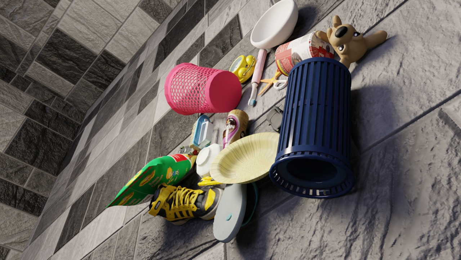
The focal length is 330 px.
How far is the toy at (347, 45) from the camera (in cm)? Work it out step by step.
Edges: (346, 67), (386, 31)
True size across the line of sight ≈ 11.8 cm
Size in pixels = sqrt((386 - 346)^2 + (67 - 31)^2) = 54 px
Depth = focal length * true size / size in pixels = 330 * 11.8 / 54 = 72.1 cm
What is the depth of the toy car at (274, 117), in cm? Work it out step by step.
Edges: (278, 106), (273, 129)
True size across the line of sight ≈ 5.6 cm
Size in pixels = sqrt((278 - 273)^2 + (129 - 106)^2) = 24 px
Depth = focal length * true size / size in pixels = 330 * 5.6 / 24 = 77.0 cm
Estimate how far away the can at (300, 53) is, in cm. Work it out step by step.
Edges: (276, 64), (329, 43)
True size across the line of sight ≈ 14.2 cm
Size in pixels = sqrt((329 - 276)^2 + (64 - 43)^2) = 57 px
Depth = focal length * true size / size in pixels = 330 * 14.2 / 57 = 82.2 cm
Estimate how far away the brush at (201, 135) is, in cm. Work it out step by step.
Edges: (206, 115), (198, 151)
True size across the line of sight ≈ 11.7 cm
Size in pixels = sqrt((206 - 198)^2 + (151 - 115)^2) = 37 px
Depth = focal length * true size / size in pixels = 330 * 11.7 / 37 = 104.4 cm
